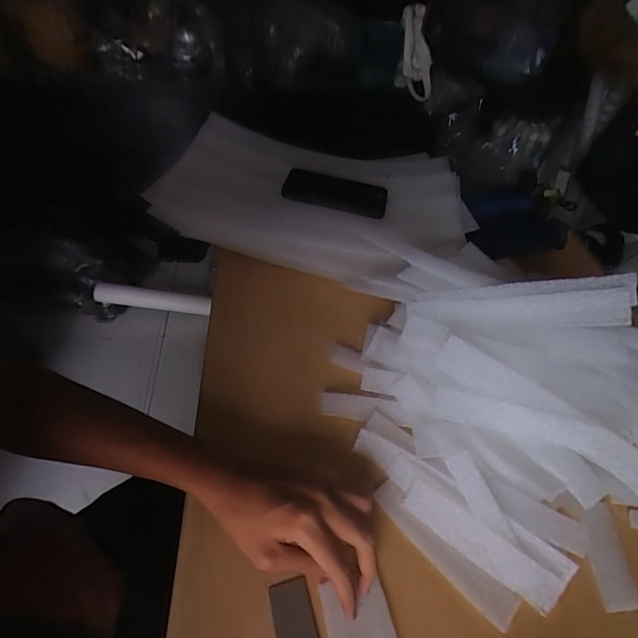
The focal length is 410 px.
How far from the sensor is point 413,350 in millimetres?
406

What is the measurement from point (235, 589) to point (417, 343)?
0.875 feet

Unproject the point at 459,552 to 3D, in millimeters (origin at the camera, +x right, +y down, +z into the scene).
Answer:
(118, 195, 343)

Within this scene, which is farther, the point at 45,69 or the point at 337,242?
the point at 45,69

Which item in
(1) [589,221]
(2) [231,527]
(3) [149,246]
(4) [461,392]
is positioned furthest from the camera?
(3) [149,246]

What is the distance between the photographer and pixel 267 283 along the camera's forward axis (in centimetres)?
51.9

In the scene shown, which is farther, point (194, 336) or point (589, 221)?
point (194, 336)

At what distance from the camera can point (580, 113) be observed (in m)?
1.10

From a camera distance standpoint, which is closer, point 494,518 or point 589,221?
point 494,518

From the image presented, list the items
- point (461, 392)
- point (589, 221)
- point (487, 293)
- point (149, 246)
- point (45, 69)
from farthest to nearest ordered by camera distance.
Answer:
1. point (149, 246)
2. point (589, 221)
3. point (45, 69)
4. point (487, 293)
5. point (461, 392)

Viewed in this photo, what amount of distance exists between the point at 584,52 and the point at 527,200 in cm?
87.5

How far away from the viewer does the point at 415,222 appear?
59.7cm

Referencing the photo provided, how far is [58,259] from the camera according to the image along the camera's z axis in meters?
1.33

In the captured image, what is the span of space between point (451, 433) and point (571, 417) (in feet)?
0.33

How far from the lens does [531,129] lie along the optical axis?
127.6cm

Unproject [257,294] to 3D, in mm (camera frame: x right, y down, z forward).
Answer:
(-78, -30, 515)

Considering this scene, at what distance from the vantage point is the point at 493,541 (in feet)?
1.11

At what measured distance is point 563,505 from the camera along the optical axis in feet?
1.19

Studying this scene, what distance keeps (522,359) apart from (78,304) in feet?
4.65

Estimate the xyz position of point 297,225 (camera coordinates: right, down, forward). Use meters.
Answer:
(-0.030, -0.128, 0.562)

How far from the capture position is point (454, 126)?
131.1 cm

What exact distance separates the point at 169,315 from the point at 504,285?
1228mm

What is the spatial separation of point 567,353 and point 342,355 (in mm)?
224
